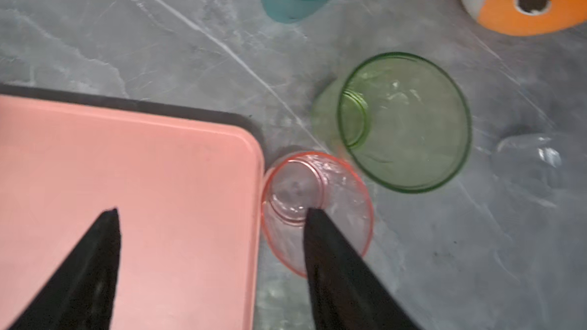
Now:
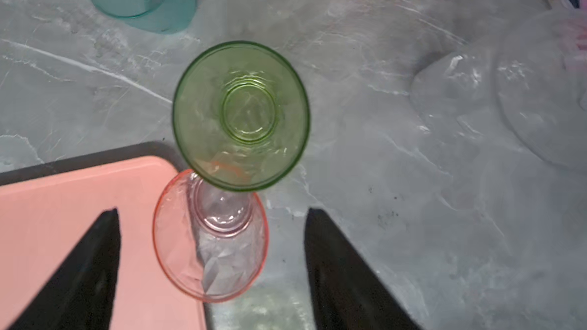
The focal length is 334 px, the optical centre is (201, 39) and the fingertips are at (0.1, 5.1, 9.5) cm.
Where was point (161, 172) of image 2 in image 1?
[241, 145]
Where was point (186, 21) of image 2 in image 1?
[303, 16]
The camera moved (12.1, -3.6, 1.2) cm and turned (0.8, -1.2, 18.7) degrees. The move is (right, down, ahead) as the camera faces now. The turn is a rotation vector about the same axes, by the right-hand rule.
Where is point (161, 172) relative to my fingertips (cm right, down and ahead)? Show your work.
In image 1: (241, 145)
Lens distortion: small
Without the rotation = (241, 145) rotated by (-0.8, 1.2, -18.7) degrees = (281, 131)
Disparity in x = 281 - 161 = 120 px
Pixels from centre = 281 - 201 = 80 px
Depth = (focal length × move right - pixels from centre × move ahead) / disparity = (334 × 12.1 - 80 × 1.2) / 120 = (4041.4 - 96) / 120 = 3945.4 / 120 = 32.9 cm
Right of the camera ≈ -4.0 cm
Down from the camera ≈ 12.3 cm
From the fingertips = (right, down, depth) - fingertips = (-4.0, 12.3, 32.9) - (0.1, 5.1, 9.5) = (-4.1, 7.2, 23.4) cm
Between the fingers? no
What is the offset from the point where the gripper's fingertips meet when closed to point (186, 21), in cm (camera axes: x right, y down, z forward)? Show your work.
In image 1: (303, 16)
Lens distortion: small
Without the rotation = (303, 16) rotated by (-0.8, 1.2, -18.7) degrees = (298, -12)
Disparity in x = 298 - 186 = 112 px
Pixels from centre = 298 - 201 = 97 px
Depth = (focal length × move right - pixels from centre × move ahead) / disparity = (334 × 12.1 - 97 × 1.2) / 112 = (4041.4 - 116.4) / 112 = 3925 / 112 = 35.0 cm
Right of the camera = (x - centre x) × depth / focal length = (186 - 201) × 35.0 / 334 = -1.6 cm
Down from the camera = (y - centre y) × depth / focal length = (21 - 39) × 35.0 / 334 = -1.9 cm
From the fingertips = (right, down, depth) - fingertips = (-1.6, -1.9, 35.0) - (0.1, 5.1, 9.5) = (-1.7, -7.0, 25.5) cm
Between the fingers? no
